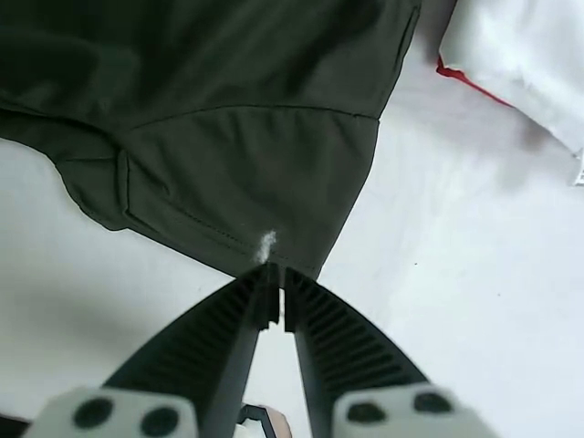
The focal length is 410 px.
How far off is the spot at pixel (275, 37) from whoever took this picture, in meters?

about 0.205 m

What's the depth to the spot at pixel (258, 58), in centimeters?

about 20.7 cm

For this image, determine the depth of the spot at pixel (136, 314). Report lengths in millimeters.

about 249 mm

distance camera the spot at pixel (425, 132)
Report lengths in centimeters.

about 21.9 cm

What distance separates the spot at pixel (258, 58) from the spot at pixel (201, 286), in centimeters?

about 13.1 cm

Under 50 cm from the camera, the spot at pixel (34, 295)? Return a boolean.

true

